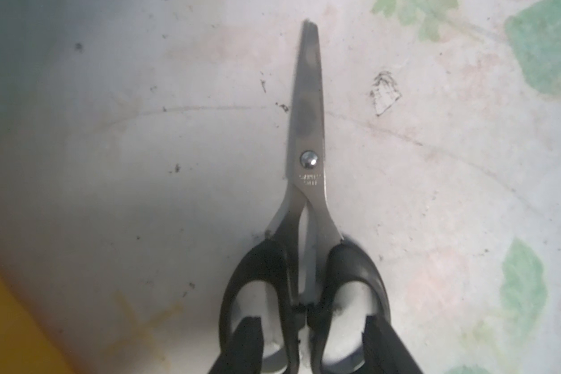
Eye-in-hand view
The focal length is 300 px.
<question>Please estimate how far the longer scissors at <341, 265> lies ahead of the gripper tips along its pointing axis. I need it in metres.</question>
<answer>0.012</answer>
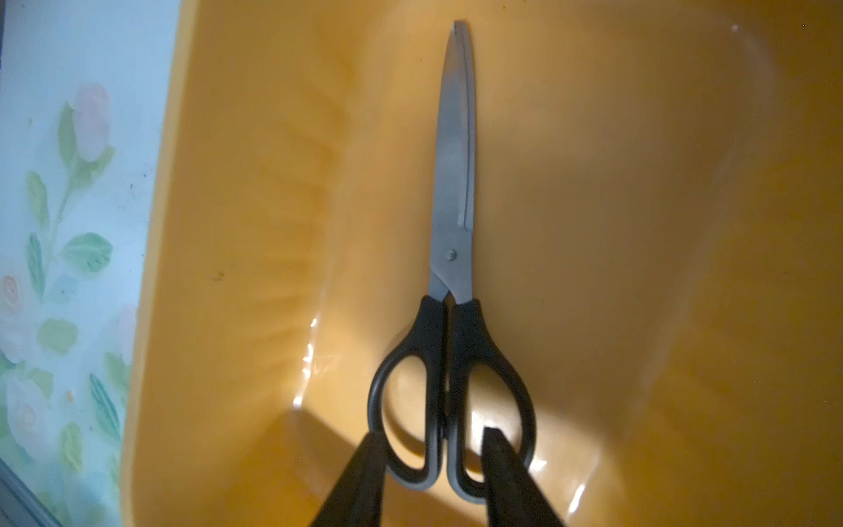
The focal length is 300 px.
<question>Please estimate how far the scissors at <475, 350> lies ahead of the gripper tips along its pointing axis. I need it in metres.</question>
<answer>0.026</answer>
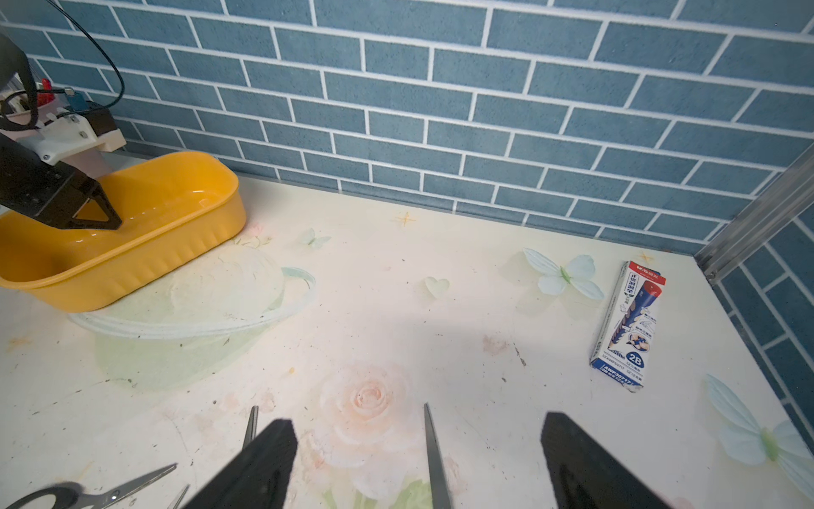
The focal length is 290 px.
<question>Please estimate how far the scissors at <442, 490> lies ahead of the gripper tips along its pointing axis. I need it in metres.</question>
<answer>0.079</answer>
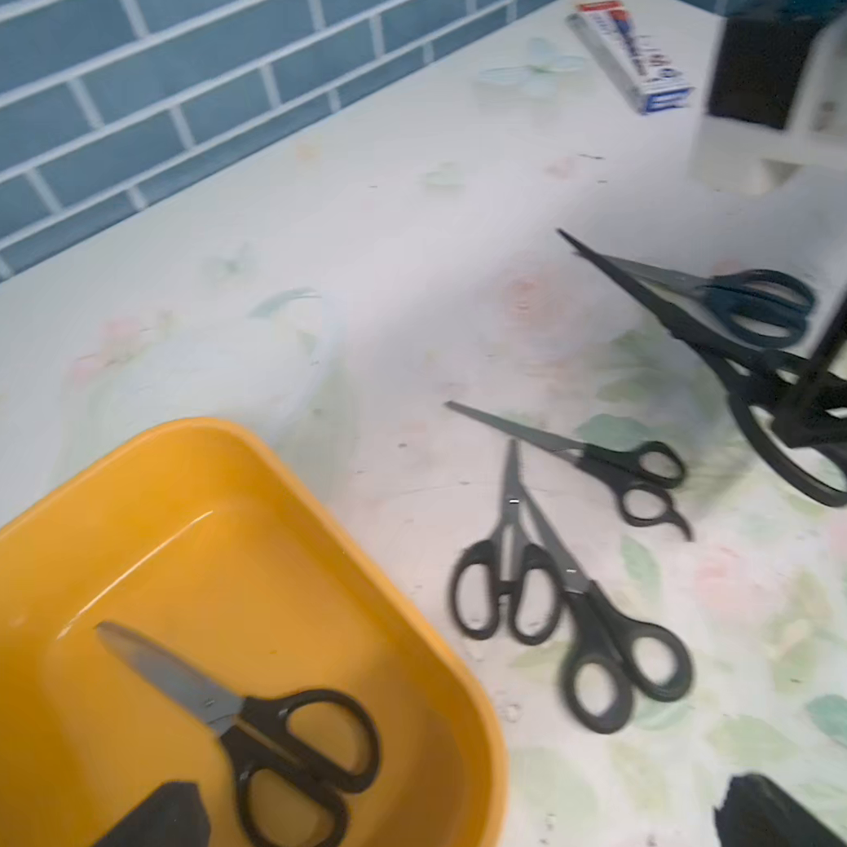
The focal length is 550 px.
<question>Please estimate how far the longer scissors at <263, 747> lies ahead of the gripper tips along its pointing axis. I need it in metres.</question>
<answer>0.110</answer>
